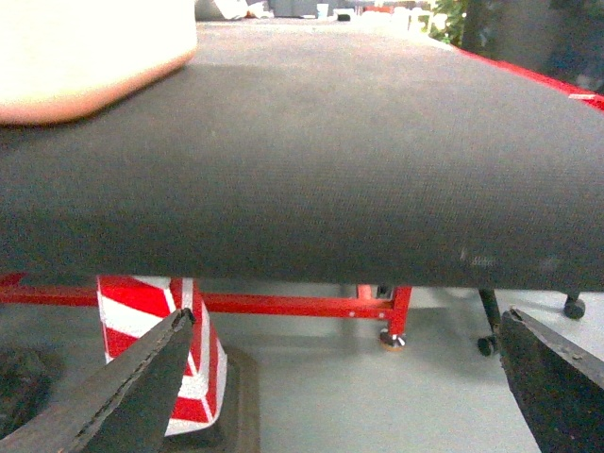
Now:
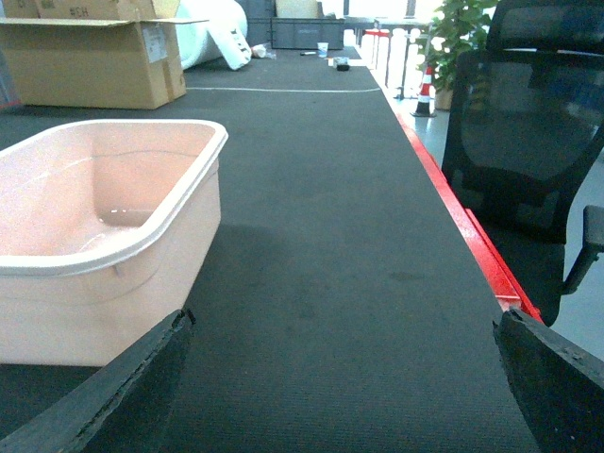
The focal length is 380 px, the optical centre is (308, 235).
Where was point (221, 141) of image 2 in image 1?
out of view
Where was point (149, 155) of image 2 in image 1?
out of view
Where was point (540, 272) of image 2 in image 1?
hidden
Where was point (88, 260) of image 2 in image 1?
out of view
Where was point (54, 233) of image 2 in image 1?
out of view
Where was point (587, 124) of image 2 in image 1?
out of view
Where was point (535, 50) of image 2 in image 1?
out of view
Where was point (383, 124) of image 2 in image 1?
[391, 33]
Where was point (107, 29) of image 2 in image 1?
out of view
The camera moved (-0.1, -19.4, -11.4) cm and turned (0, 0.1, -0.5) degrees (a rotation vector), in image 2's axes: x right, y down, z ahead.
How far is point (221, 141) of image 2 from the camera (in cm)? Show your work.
Match in image 1: out of view, so can't triangulate
Estimated depth ≈ 45.0 cm
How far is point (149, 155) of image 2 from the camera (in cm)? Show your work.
Match in image 1: out of view, so can't triangulate
Estimated depth ≈ 52.5 cm
